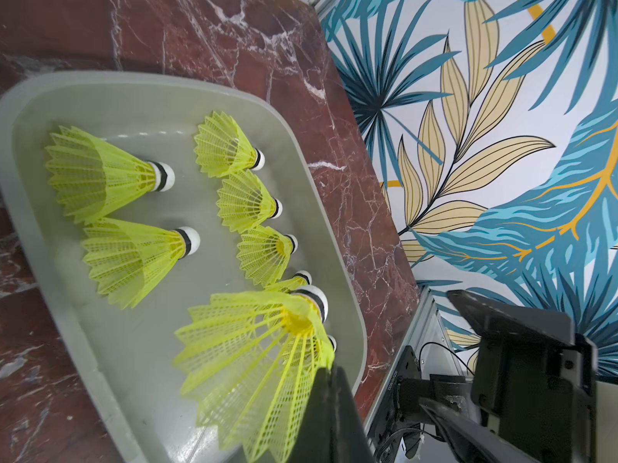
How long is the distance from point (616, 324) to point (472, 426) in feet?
2.094

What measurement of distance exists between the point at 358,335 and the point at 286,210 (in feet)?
0.621

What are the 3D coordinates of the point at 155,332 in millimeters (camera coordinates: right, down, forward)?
(-131, 82, 236)

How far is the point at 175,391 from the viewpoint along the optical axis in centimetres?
23.6

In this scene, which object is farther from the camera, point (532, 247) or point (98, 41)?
point (532, 247)

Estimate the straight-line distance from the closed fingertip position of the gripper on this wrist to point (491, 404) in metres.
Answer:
0.170

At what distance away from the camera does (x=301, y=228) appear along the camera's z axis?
1.199 ft

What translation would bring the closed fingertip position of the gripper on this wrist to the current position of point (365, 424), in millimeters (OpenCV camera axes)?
(81, 229, 299)

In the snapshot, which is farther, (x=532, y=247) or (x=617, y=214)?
(x=532, y=247)

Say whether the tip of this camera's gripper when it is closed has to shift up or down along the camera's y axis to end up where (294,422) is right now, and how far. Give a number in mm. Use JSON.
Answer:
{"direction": "down", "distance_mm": 29}

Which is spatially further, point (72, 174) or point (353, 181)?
point (353, 181)

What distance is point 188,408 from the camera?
239 mm

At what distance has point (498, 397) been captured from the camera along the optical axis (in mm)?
183

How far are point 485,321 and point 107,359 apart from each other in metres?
0.287

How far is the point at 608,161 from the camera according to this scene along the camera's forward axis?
0.417m

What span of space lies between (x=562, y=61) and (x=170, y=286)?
67.8cm

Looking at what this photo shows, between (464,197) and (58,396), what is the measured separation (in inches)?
26.91

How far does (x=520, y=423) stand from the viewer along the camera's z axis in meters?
0.166

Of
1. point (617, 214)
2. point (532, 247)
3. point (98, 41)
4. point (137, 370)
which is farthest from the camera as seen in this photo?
point (532, 247)

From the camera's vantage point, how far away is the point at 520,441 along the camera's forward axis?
0.526ft

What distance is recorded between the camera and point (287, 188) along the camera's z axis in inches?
14.17

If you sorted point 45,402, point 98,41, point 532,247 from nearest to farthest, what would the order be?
point 45,402
point 98,41
point 532,247

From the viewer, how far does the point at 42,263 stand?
156 mm

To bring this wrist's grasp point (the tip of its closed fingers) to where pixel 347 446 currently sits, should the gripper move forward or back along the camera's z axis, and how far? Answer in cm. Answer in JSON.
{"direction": "back", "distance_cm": 3.5}

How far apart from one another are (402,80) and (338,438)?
2.208 feet

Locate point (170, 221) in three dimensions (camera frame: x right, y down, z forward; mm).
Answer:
(-133, -9, 266)

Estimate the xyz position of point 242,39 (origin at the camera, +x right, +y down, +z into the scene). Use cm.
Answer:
(-9.9, -27.3, 40.2)
